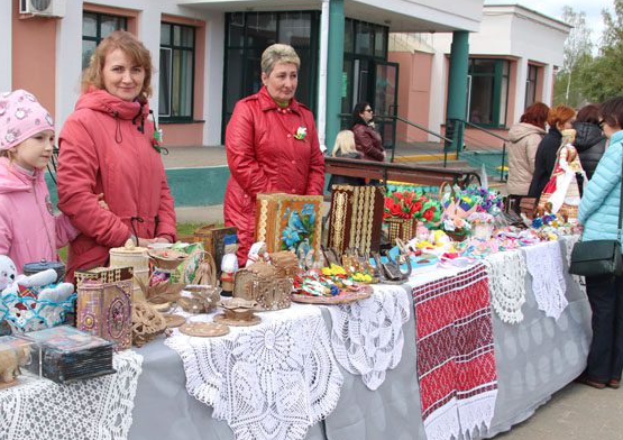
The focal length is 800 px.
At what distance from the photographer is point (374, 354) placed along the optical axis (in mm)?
3031

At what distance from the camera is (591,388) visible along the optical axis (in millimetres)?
5015

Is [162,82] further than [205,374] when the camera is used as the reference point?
Yes

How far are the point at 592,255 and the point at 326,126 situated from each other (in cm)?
991

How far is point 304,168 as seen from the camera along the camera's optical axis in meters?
4.23

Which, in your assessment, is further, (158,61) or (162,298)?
(158,61)

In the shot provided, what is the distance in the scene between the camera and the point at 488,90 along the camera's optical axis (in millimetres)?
24413

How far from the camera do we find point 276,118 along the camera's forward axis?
4.11 meters

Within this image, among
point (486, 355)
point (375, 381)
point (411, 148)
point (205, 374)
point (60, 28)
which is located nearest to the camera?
point (205, 374)

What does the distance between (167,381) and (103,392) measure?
226 mm

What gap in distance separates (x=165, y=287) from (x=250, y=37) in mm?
13983

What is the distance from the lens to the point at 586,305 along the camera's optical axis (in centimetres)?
513

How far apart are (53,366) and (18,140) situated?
913mm

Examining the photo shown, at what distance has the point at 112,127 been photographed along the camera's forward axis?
9.65ft

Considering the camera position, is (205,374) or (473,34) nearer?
(205,374)

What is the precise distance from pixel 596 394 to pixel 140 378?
3.56 m

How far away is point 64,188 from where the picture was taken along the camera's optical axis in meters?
2.83

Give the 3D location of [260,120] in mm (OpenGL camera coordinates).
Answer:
(-257, 506, -4081)

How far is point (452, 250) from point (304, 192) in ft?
2.80

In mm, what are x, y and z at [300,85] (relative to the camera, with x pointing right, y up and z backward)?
(-230, 2725, -16307)

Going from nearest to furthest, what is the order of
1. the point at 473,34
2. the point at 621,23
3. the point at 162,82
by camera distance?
1. the point at 162,82
2. the point at 473,34
3. the point at 621,23

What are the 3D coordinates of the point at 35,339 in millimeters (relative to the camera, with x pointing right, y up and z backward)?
(-700, -303, -2012)

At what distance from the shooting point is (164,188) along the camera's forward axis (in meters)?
3.28
